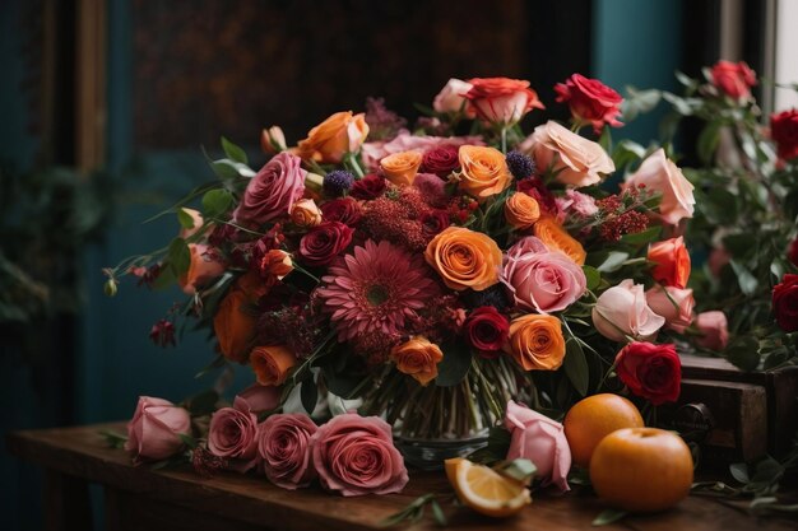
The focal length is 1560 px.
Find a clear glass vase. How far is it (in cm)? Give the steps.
Position in the image: (445, 410)
Edges: (362, 411), (528, 387)
Size in pixels = √((528 - 362)² + (411 - 387)²) = 168 px
Actual size ≈ 13.5 cm
Depth = focal length × actual size / size in pixels = 1560 × 13.5 / 168 = 125.4 cm
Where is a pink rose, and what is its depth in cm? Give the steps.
Position in the image: (567, 155)
Edges: (528, 136), (611, 172)
Size in pixels = √((611 - 528)² + (172 - 136)²) = 90 px
Actual size ≈ 7.2 cm
Depth = focal length × actual size / size in pixels = 1560 × 7.2 / 90 = 124.8 cm
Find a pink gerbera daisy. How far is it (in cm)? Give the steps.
Position in the image: (375, 290)
Edges: (325, 308), (426, 271)
Size in pixels = √((426 - 325)² + (308 - 271)²) = 108 px
Actual size ≈ 8.1 cm
Depth = focal length × actual size / size in pixels = 1560 × 8.1 / 108 = 117.0 cm
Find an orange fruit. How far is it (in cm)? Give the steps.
Position in the image: (641, 469)
Edges: (590, 469), (691, 470)
Size in pixels = √((691 - 590)² + (470 - 469)²) = 101 px
Actual size ≈ 7.1 cm
Depth = focal length × actual size / size in pixels = 1560 × 7.1 / 101 = 109.7 cm
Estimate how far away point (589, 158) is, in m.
1.252
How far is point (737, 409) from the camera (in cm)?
118.8
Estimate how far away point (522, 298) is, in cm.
119.2
